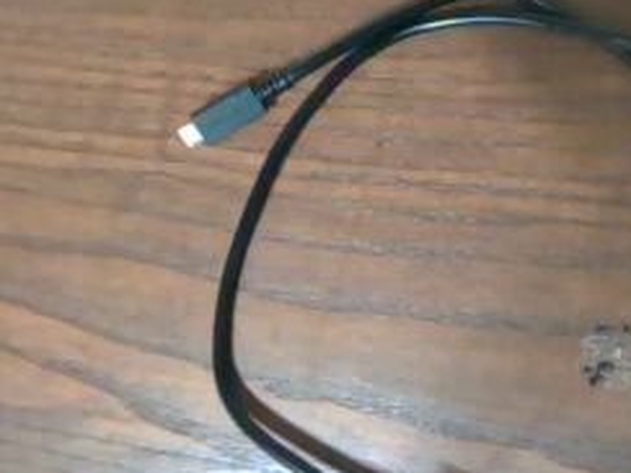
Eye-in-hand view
When you look at this photo, can you tell me which of the two, the spot at (x=611, y=189) or the spot at (x=171, y=422), is positioned farther away from the camera that took it?
The spot at (x=171, y=422)
Based on this photo, what's the distance between the spot at (x=171, y=422) and the spot at (x=629, y=84)? No need to be exact. Don't use digits.
Sixteen centimetres
Which is farther out, the spot at (x=598, y=29) or the spot at (x=120, y=257)?
The spot at (x=120, y=257)
What is the depth value of the spot at (x=629, y=84)? No need to be exact. Don't use digits.
Twenty-two centimetres
Between the spot at (x=120, y=257) and the spot at (x=611, y=189), how far is it? No need to be exact. Don't use digits.
Fourteen centimetres
Tell me the distance between the camera and the spot at (x=559, y=177). No need to be exact. Don't use digits.
Twenty-two centimetres
Work out how far the spot at (x=285, y=117) is from the camera's viewpoint. No need to be exact. Don't use digits.
Twenty-five centimetres
